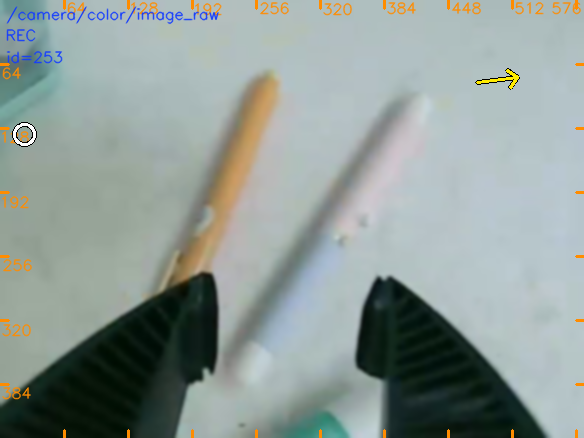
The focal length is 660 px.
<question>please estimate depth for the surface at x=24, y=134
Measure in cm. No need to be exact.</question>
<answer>24</answer>
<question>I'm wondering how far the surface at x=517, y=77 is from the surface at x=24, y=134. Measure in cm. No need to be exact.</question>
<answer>21</answer>
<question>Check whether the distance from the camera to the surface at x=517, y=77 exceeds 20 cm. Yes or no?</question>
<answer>Yes</answer>
